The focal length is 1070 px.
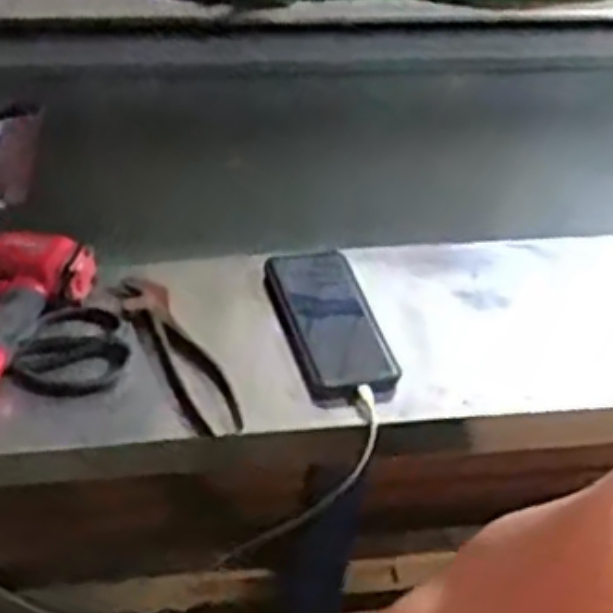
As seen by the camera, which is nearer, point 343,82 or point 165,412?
point 165,412

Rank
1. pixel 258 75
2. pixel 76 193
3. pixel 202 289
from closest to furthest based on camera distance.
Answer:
pixel 202 289 < pixel 76 193 < pixel 258 75

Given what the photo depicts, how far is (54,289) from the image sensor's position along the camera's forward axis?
991 mm

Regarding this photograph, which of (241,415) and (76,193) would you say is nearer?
(241,415)

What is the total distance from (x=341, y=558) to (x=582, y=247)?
61.0cm

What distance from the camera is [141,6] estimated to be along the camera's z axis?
4.950 ft

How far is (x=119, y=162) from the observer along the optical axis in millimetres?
1260

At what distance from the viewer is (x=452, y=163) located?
55.89 inches

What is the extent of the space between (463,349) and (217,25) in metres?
0.625

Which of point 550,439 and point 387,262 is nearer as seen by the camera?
point 550,439

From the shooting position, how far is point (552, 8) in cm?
152.7

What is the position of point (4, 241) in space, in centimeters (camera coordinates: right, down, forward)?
(-28.4, -6.1, 100.1)

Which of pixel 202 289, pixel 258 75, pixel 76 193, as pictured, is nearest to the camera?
pixel 202 289

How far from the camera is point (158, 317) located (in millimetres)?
1014

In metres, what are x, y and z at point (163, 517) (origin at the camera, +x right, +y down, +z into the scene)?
(-0.194, 0.287, 1.424)

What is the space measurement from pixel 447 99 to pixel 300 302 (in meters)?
0.495

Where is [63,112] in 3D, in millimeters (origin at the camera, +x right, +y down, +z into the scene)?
(-276, -219, 1229)

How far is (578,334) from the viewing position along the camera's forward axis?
1.076 metres

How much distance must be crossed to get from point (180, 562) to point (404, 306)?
56.7 cm

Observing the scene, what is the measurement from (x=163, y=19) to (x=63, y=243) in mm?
560

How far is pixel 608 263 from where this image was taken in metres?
1.107

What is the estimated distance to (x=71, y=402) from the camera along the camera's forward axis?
0.937m

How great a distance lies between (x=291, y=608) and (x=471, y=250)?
671mm
